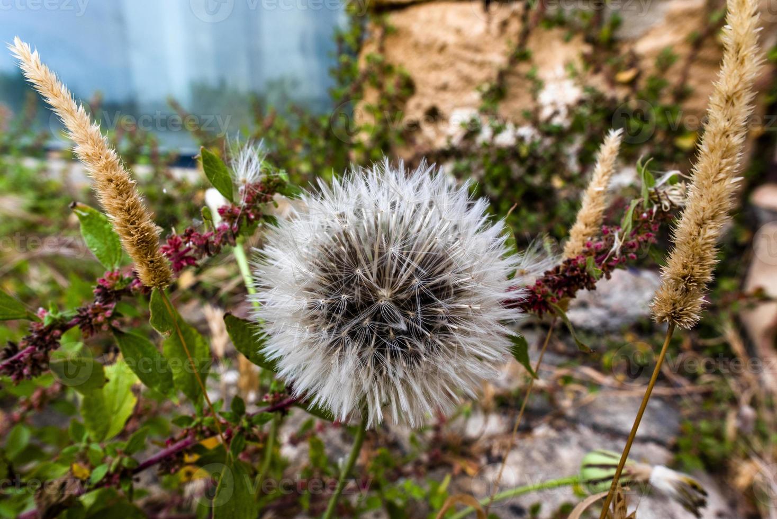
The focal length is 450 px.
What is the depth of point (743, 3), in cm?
6.7
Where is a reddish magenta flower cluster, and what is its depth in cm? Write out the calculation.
Pixel: (593, 262)
Endpoints: (523, 307), (669, 213)
Span in the image = sqrt((669 - 523)^2 + (307 - 213)^2) = 174 px
Real span: about 3.6 cm
Distance = focal length * real span / span in the image = 450 * 3.6 / 174 = 9.3 cm
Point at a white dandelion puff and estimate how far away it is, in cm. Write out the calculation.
Pixel: (387, 296)
Endpoints: (268, 357), (503, 233)
Span in the image = sqrt((503 - 268)^2 + (357 - 233)^2) = 266 px
Real span: about 5.4 cm
Distance = focal length * real span / span in the image = 450 * 5.4 / 266 = 9.1 cm
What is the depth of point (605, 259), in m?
0.092
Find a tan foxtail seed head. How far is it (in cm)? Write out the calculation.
Pixel: (102, 170)
Endpoints: (20, 39), (167, 284)
Span in the image = sqrt((167 - 20)^2 + (284 - 39)^2) = 286 px
Real span: about 4.9 cm
Distance = focal length * real span / span in the image = 450 * 4.9 / 286 = 7.7 cm
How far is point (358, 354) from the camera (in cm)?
9.1
